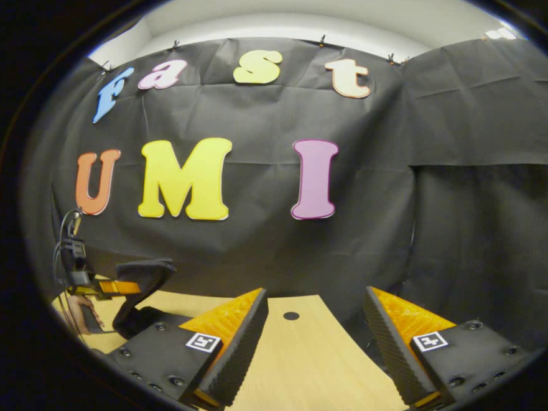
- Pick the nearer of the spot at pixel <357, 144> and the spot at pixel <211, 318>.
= spot at pixel <211, 318>
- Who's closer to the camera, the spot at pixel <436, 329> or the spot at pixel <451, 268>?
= spot at pixel <436, 329>
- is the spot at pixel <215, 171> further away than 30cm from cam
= Yes
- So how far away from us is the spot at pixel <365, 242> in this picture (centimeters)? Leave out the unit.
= 72.2
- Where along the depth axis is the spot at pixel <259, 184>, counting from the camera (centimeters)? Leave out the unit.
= 66.4
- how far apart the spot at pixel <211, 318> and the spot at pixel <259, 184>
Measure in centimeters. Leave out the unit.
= 58.8
